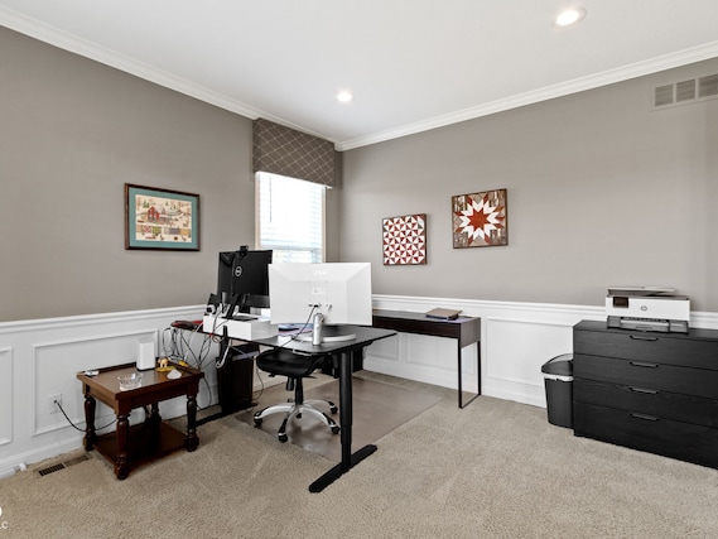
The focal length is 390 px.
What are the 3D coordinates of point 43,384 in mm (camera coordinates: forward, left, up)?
(2512, 2053, -747)

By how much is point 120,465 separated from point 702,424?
3.47 m

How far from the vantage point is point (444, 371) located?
400 centimetres

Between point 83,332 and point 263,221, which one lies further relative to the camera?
point 263,221

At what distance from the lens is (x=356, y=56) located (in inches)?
111

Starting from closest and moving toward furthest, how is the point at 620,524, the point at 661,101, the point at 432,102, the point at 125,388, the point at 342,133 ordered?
1. the point at 620,524
2. the point at 125,388
3. the point at 661,101
4. the point at 432,102
5. the point at 342,133

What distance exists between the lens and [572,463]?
2.45 meters

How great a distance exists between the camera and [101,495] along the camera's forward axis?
2.10 meters

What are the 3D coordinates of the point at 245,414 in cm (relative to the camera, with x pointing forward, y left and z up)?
(321, 94, -120)

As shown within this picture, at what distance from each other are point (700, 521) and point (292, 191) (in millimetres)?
3951

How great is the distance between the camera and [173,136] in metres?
3.20

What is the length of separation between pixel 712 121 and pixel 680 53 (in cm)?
53

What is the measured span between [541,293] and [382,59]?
7.62 feet

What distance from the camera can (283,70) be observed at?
3.01m

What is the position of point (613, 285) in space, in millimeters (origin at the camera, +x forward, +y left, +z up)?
(3109, -2005, -129)

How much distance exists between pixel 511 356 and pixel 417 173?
207cm

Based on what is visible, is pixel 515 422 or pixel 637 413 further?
pixel 515 422

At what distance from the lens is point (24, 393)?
7.98ft

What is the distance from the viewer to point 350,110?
380 centimetres

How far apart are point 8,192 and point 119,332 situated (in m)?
1.13

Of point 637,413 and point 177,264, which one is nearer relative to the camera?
point 637,413

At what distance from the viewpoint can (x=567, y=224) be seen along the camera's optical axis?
131 inches

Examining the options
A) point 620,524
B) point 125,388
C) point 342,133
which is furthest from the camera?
point 342,133
